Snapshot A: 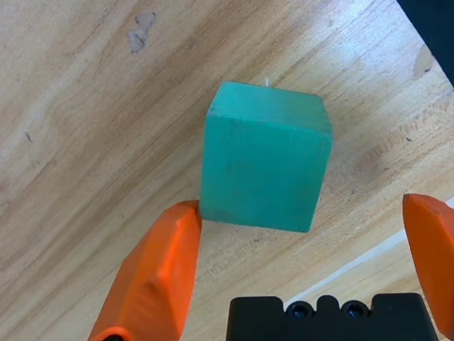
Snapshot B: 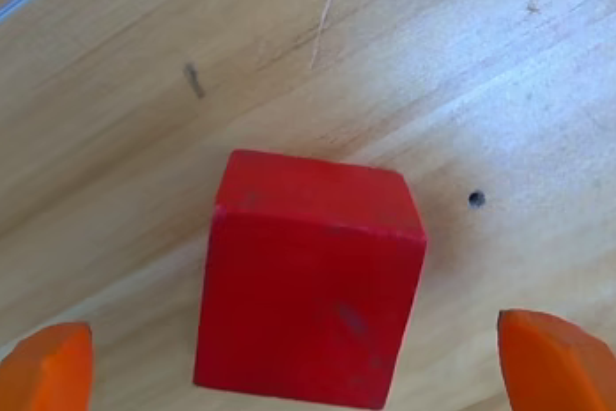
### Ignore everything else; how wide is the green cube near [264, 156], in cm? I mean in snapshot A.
4.0 cm

